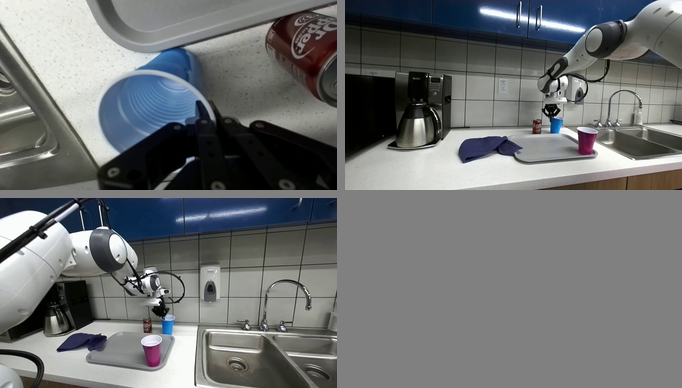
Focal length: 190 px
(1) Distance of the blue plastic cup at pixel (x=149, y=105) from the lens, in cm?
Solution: It's 20.3 cm away.
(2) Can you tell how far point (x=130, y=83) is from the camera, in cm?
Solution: Roughly 18.2 cm from the viewpoint.
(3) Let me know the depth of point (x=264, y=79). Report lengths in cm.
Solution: About 24.4 cm.
